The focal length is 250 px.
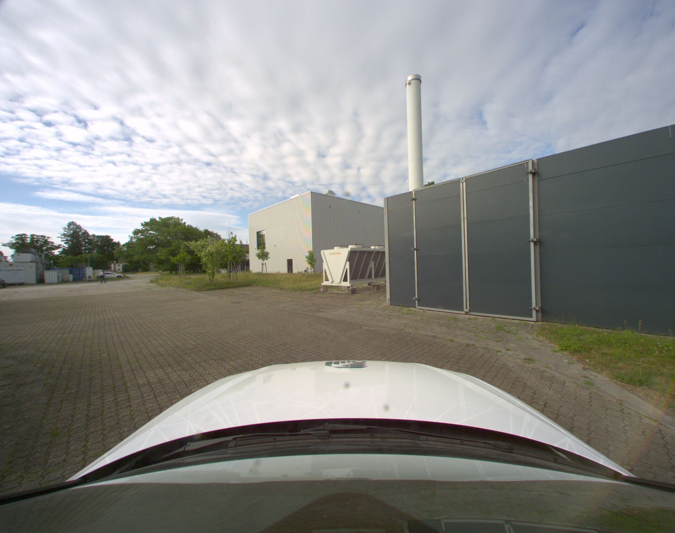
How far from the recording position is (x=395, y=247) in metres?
8.62

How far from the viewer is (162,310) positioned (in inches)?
435

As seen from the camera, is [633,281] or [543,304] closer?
[633,281]

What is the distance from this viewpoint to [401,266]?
335 inches

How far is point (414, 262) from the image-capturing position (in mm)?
7978

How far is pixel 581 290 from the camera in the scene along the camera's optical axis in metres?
5.36

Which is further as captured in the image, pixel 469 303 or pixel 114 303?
pixel 114 303

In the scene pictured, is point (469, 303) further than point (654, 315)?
Yes

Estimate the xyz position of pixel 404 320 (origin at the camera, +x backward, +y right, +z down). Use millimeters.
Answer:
(-6789, 1685, 1467)

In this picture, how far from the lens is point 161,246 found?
6872cm

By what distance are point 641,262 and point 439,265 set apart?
385cm

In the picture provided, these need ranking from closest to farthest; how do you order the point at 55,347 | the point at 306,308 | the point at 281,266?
the point at 55,347
the point at 306,308
the point at 281,266

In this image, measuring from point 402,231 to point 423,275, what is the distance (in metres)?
1.66

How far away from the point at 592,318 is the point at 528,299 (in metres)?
1.11

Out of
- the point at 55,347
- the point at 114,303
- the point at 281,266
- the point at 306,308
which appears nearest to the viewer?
the point at 55,347

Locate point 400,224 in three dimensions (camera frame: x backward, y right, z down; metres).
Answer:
(-8.49, 1.94, -1.34)

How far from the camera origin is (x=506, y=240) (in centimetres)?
618

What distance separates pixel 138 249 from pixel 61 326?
75590 mm

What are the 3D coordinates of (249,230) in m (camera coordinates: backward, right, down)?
(-61.77, -22.67, -8.40)

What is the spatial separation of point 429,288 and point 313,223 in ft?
126

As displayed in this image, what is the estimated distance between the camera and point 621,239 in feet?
16.2

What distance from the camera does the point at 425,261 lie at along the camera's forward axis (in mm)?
7741

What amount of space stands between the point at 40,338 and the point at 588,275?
43.2 feet
